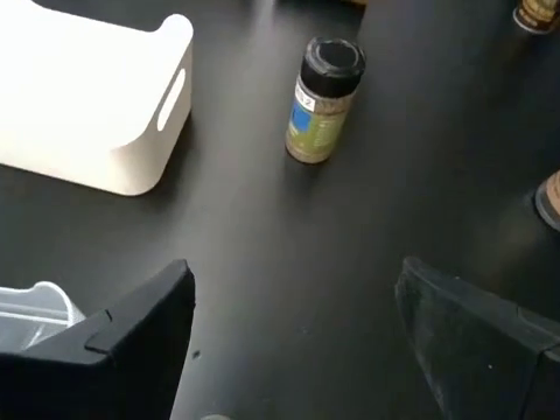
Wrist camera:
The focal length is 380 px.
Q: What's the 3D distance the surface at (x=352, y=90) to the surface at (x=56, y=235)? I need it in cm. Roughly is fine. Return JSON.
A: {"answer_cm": 26}
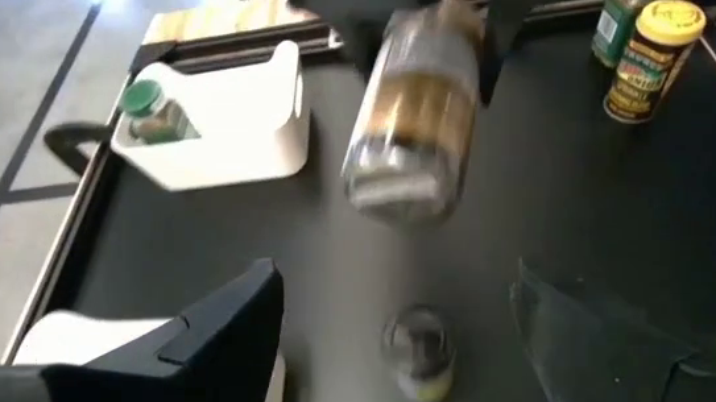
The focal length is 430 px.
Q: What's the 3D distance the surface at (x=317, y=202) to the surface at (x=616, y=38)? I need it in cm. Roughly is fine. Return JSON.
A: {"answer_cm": 37}
